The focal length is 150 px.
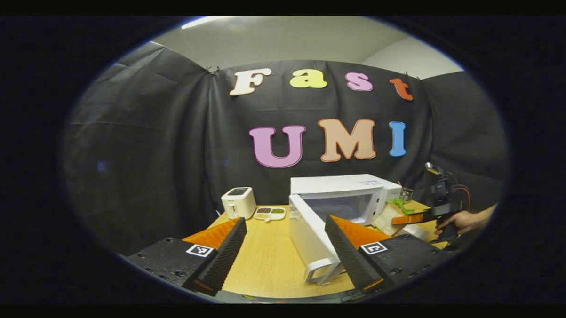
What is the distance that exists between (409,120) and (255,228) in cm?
114.8

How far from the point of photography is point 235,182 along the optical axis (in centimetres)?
83.4

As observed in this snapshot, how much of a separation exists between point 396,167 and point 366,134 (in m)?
0.313

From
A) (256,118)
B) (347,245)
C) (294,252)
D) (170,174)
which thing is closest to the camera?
(347,245)

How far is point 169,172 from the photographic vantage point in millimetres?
590

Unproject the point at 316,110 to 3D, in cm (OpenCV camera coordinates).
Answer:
(18.8, -30.9, 78.3)

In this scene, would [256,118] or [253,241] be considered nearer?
[253,241]

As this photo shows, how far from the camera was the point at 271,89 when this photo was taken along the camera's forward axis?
0.789 m

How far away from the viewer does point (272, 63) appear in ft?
2.534

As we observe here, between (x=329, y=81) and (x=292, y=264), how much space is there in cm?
102.5

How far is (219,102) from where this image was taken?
31.74 inches

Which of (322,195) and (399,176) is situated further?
(399,176)

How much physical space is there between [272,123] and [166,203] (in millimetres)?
745

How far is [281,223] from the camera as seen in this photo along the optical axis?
0.663 m

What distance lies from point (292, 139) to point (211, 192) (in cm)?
61.6

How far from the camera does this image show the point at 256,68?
782 mm

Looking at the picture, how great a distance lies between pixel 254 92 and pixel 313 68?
1.324 ft

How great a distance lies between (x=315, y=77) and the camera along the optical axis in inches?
30.12

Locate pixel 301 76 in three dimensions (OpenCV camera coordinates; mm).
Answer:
(111, -562, 769)

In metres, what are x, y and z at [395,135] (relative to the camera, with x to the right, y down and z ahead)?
(0.701, -0.175, 0.737)

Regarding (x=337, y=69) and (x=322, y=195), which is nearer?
(x=322, y=195)

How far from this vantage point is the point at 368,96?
758 mm

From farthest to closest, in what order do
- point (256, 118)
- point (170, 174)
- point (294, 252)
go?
point (256, 118) → point (170, 174) → point (294, 252)
